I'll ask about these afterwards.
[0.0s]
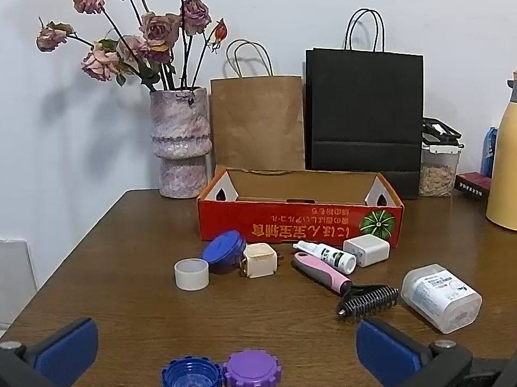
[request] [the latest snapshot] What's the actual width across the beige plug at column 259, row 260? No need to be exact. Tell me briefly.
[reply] It's about 5 cm across.
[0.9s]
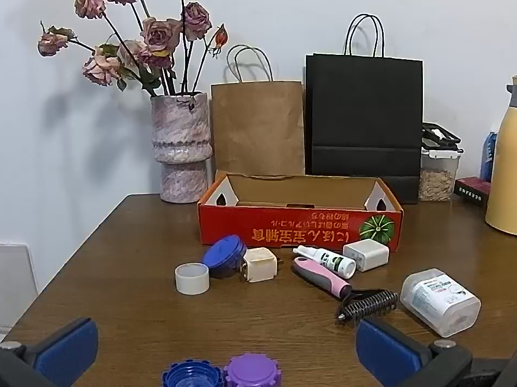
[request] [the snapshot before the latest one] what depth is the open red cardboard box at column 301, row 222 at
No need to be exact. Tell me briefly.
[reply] Somewhere near 61 cm.
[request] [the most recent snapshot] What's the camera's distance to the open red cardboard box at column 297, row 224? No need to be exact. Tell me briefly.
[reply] Roughly 62 cm.
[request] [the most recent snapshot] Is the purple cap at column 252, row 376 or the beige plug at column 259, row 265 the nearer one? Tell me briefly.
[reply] The nearer one is the purple cap.
